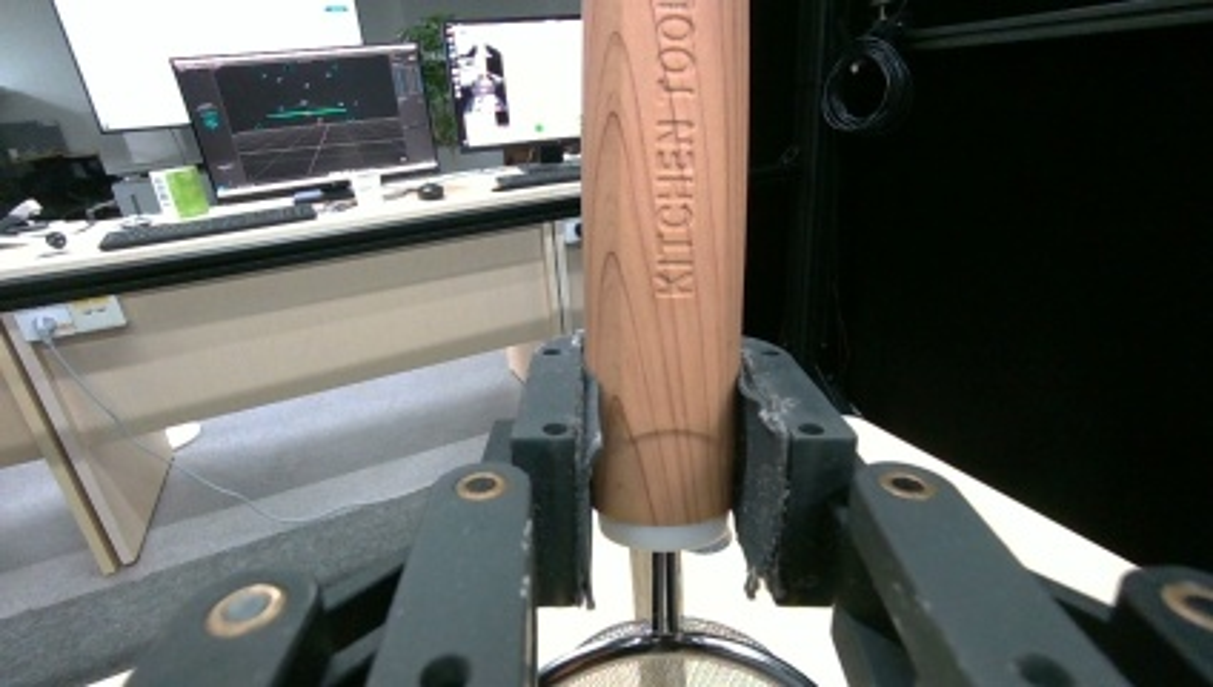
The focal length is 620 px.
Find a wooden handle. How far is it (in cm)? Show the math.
Position in the image: (668, 47)
Edge pixels: (587, 263), (742, 263)
Size in the image = 742 − 587 = 155 px
True size ≈ 2.3 cm
Distance = focal length × true size / size in the image = 620 × 2.3 / 155 = 9.2 cm
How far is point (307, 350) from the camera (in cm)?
153.8
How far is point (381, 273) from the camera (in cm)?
155.0
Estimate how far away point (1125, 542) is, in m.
0.97
